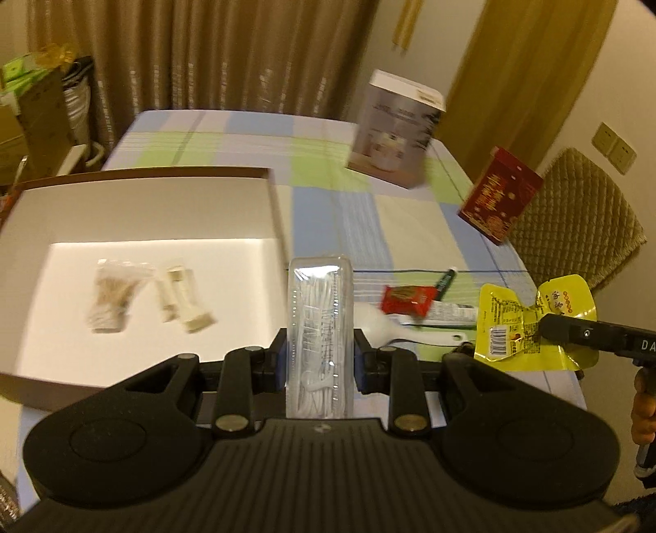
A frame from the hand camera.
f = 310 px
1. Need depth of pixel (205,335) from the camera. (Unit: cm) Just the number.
31.5
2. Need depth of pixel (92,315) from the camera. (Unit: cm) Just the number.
26.5
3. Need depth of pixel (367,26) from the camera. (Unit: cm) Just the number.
118.0
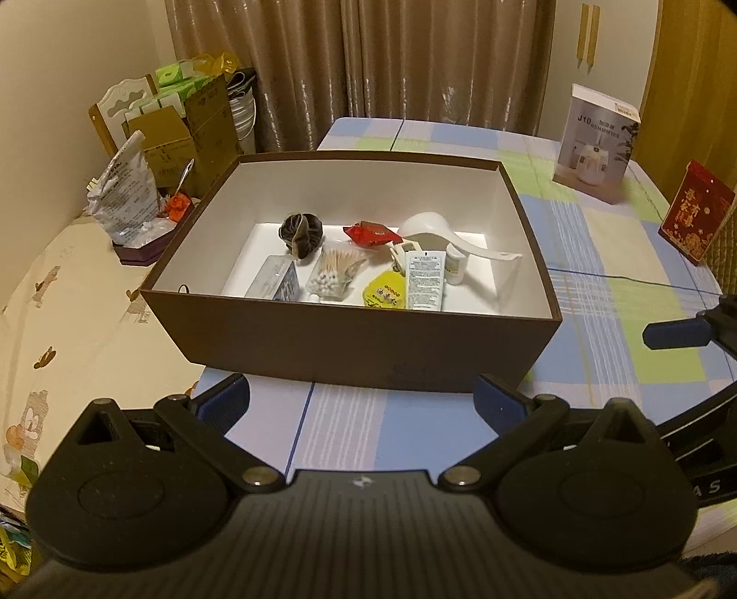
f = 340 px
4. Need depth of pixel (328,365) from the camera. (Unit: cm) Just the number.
29.9
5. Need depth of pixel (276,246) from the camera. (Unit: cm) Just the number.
45.7
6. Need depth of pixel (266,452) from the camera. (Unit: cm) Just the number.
27.7
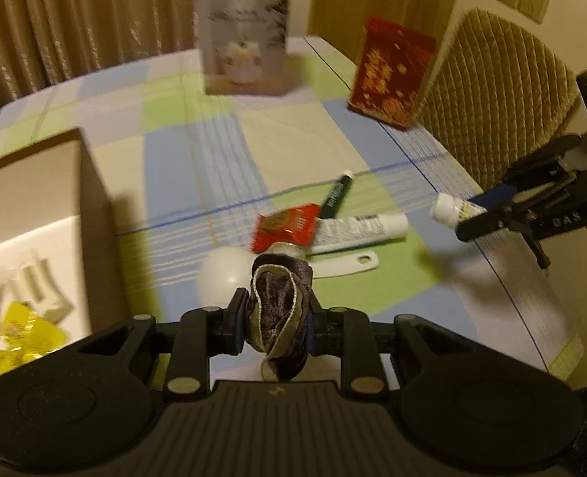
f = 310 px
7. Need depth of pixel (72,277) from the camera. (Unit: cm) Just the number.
27.6
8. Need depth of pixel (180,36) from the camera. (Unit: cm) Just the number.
124.7
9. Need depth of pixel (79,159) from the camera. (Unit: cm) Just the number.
21.9
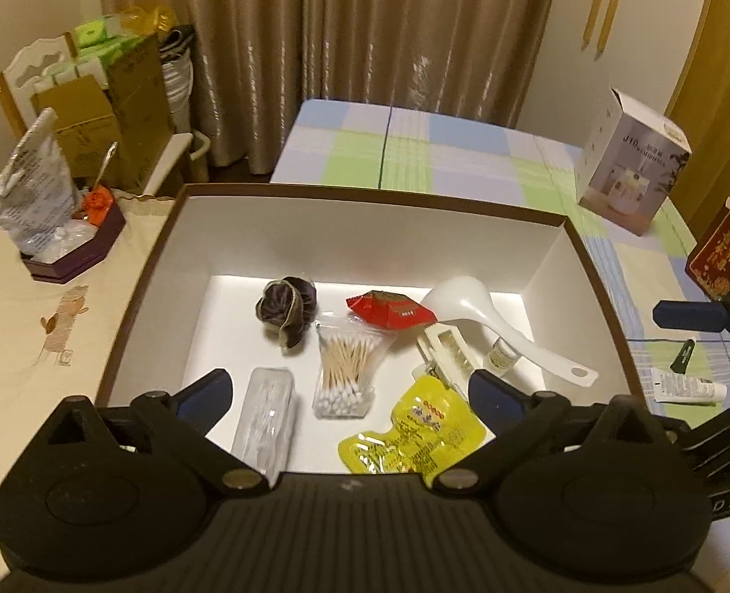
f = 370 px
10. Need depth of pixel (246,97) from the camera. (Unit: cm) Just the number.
135.3
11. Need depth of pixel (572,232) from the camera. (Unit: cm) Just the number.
29.4
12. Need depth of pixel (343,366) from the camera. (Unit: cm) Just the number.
29.9
